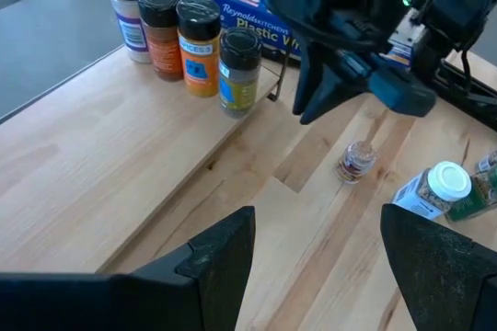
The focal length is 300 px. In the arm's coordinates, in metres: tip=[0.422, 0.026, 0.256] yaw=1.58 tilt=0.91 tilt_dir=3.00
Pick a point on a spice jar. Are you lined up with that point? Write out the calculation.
Spice jar: pixel (440, 185)
Spot straight below the gripper: (252, 305)
Gap right in the picture ≈ 0.189 m
Gap up in the picture ≈ 0.113 m
Picture right, in the arm's axes = (cos(yaw), sin(yaw)) = (cos(1.58), sin(1.58)) = (-0.009, 1.000)
Picture up, in the arm's axes = (-sin(yaw), cos(yaw)) = (-1.000, -0.009)
Move = gap right × picture right + gap up × picture up = 0.189 × (-0.009, 1.000) + 0.113 × (-1.000, -0.009) = (-0.115, 0.188) m
Goal = tip + move = (0.422, 0.026) + (-0.115, 0.188) = (0.307, 0.214) m
Length of the move = √((-0.115)² + 0.188²) = 0.220 m
Lined up (within 0.02 m)? 0.220 ≥ 0.02, so no
